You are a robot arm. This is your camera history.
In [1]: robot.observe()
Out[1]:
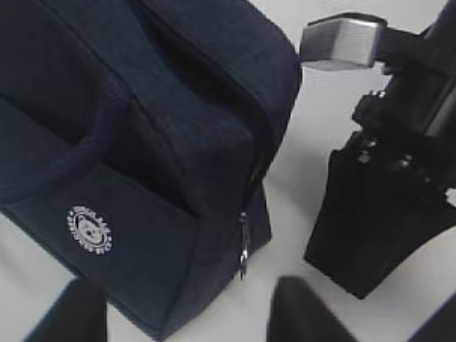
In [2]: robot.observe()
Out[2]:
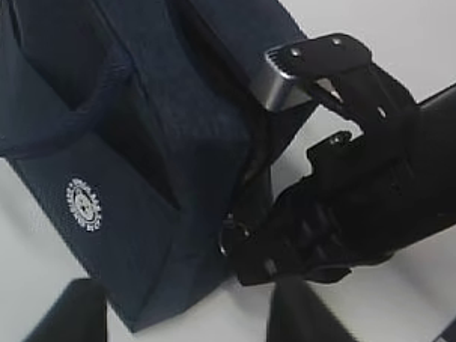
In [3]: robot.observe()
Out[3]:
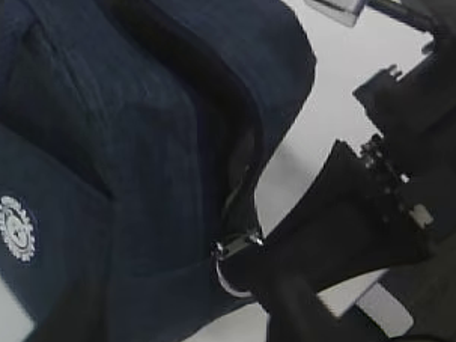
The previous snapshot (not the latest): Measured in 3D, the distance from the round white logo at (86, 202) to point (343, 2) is 37cm.
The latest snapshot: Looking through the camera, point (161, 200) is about 31cm away.
